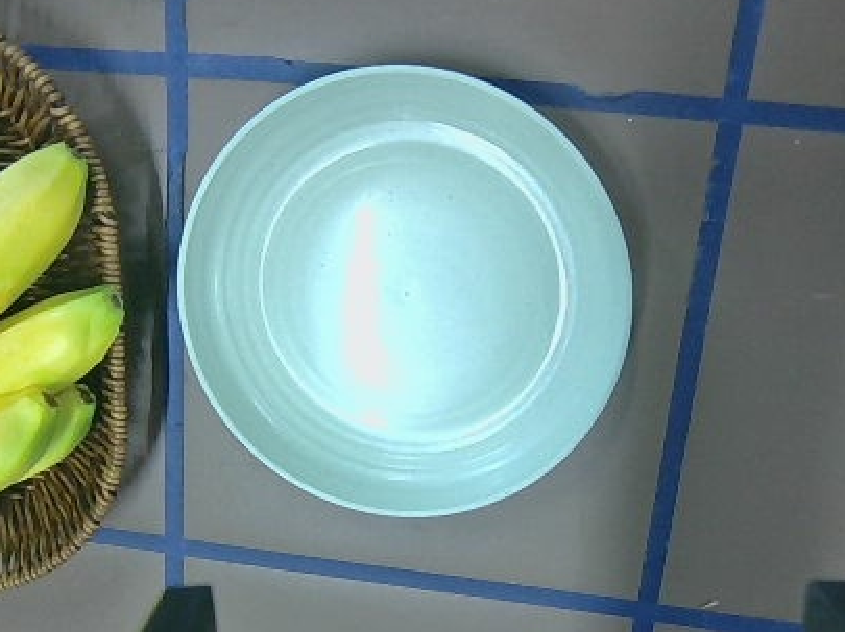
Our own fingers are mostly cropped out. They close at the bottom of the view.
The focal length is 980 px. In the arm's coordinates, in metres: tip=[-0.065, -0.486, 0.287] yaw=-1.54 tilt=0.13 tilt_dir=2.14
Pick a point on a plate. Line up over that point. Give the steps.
Plate: at (405, 270)
Spot straight below the gripper: (548, 284)
Offset right in the picture ≈ -0.063 m
Offset up in the picture ≈ 0.006 m
Picture right, in the arm's axes = (cos(yaw), sin(yaw)) = (cos(-1.54), sin(-1.54)) = (0.031, -1.000)
Picture up, in the arm's axes = (-sin(yaw), cos(yaw)) = (1.000, 0.031)
Move = offset right · picture right + offset up · picture up = -0.063 · (0.031, -1.000) + 0.006 · (1.000, 0.031) = (0.004, 0.063) m
Goal = tip + move = (-0.065, -0.486) + (0.004, 0.063) = (-0.061, -0.423) m
Distance to move = √(0.004² + 0.063²) = 0.063 m
Already lined up (within 0.02 m)? 0.063 ≥ 0.02, so no
